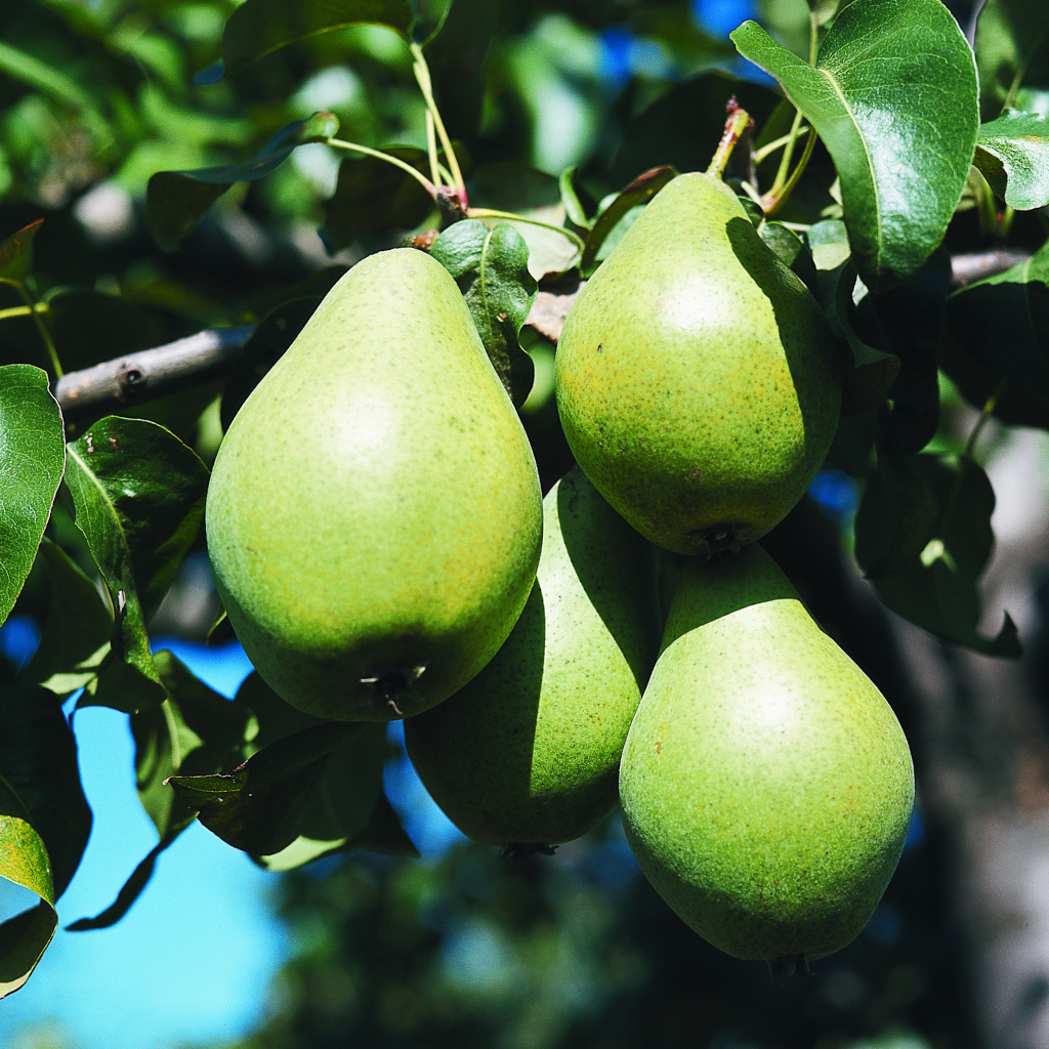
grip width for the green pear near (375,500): 6.4 centimeters
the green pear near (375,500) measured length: 9.2 centimeters
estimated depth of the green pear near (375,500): 29.2 centimeters
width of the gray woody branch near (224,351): 1.4 centimeters
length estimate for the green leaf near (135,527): 6.6 centimeters
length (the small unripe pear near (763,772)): 8.4 centimeters
